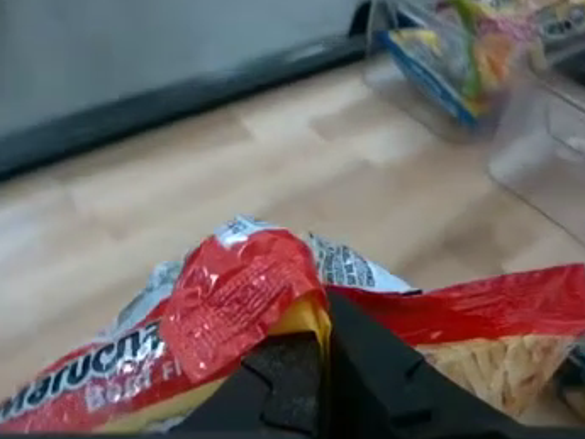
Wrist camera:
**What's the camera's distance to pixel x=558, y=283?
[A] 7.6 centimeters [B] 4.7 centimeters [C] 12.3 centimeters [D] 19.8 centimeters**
C

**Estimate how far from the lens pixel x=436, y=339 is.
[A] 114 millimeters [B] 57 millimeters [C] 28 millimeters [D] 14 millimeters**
A

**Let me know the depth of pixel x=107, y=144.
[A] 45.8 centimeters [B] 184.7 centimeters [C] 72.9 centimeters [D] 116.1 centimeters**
A

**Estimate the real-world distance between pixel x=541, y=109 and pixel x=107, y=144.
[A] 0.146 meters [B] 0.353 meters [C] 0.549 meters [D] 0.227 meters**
B

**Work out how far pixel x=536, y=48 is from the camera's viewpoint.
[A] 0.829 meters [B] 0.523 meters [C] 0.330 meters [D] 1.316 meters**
B

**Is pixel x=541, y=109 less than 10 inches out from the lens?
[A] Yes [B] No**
B

